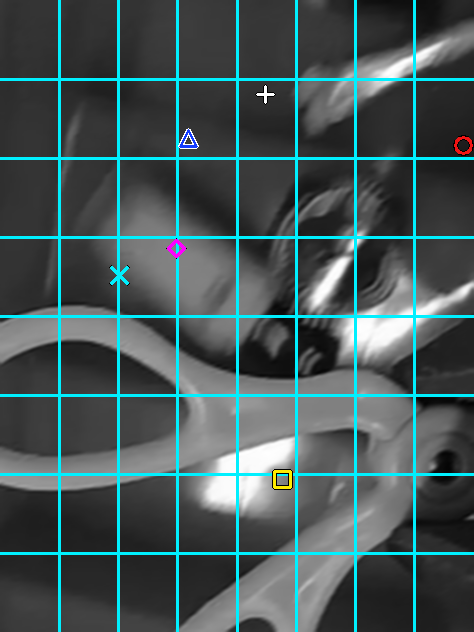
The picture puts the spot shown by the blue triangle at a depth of 34 centimetres.
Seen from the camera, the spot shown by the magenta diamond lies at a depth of 32 centimetres.
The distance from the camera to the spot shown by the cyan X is 36 centimetres.
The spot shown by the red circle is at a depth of 33 centimetres.
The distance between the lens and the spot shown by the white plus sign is 34 centimetres.
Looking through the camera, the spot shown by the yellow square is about 36 centimetres away.
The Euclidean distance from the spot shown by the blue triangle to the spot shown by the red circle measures 10 centimetres.
